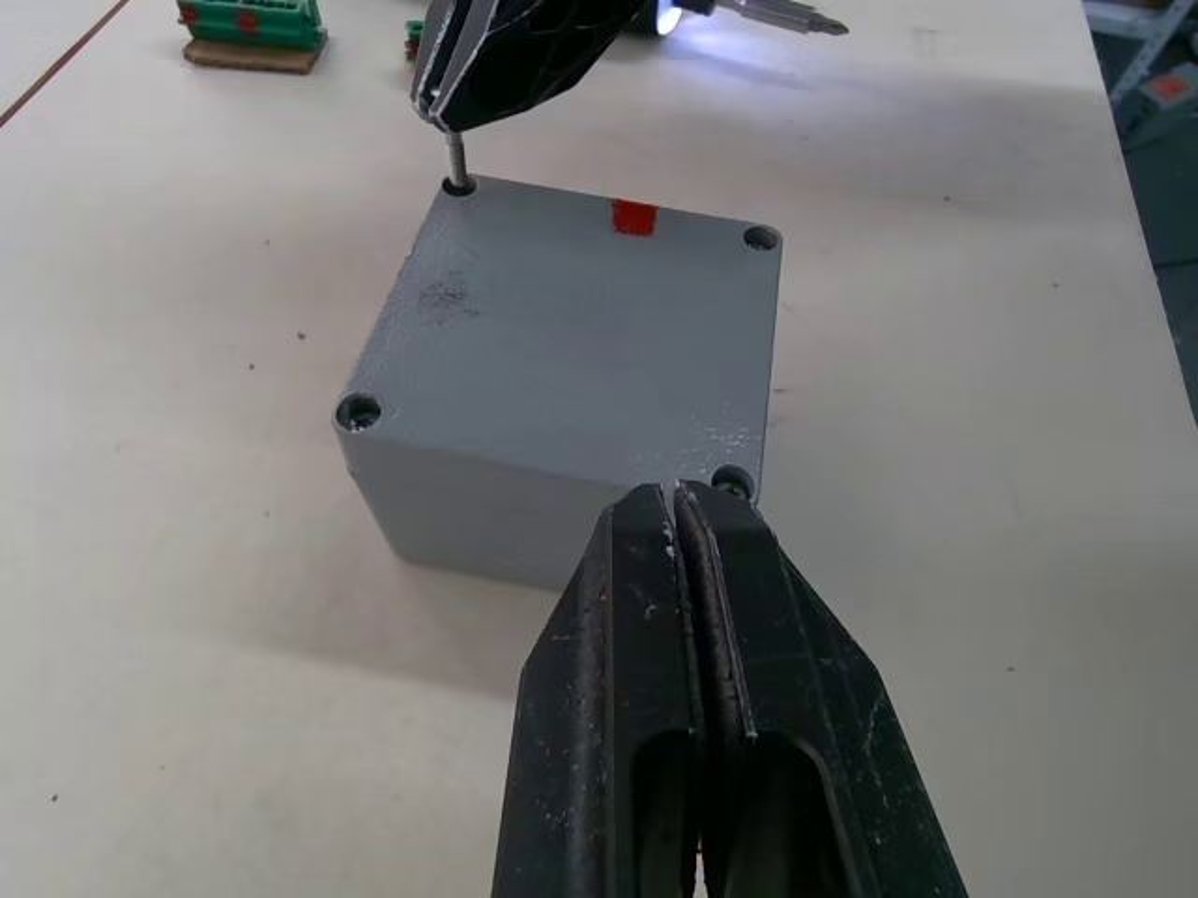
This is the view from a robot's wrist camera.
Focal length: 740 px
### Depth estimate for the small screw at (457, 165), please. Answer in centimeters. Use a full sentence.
The small screw at (457, 165) appears at a camera distance of 15.7 cm.

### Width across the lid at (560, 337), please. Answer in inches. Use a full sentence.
A gripper closing on the lid at (560, 337) needs an opening of about 2.9 in.

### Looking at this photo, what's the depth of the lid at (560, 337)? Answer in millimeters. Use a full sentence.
From the lens, the lid at (560, 337) is about 141 mm away.

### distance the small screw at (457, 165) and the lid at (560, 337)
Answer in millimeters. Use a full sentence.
The real-world distance between the small screw at (457, 165) and the lid at (560, 337) is approximately 48 mm.

